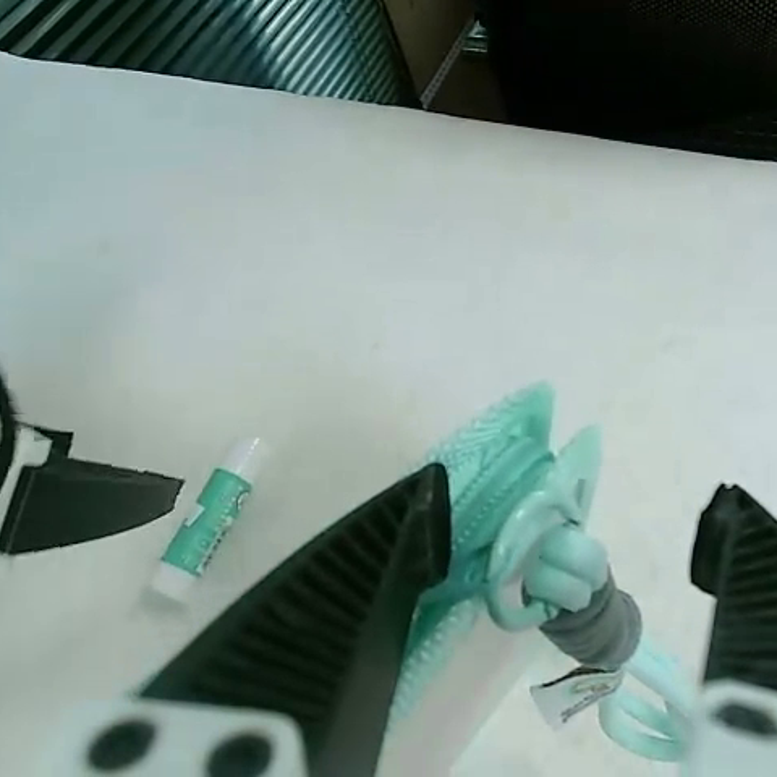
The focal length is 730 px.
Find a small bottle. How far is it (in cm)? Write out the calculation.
Location: (212, 513)
Edge pixels: (193, 505), (228, 528)
Span in pixels = √((228 - 193)² + (528 - 505)²) = 42 px
True span ≈ 1.8 cm
Depth = focal length · true span / span in pixels = 730 · 1.8 / 42 = 31.3 cm
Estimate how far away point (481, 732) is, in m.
0.281
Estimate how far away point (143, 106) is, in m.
0.428
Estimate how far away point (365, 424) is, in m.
0.327
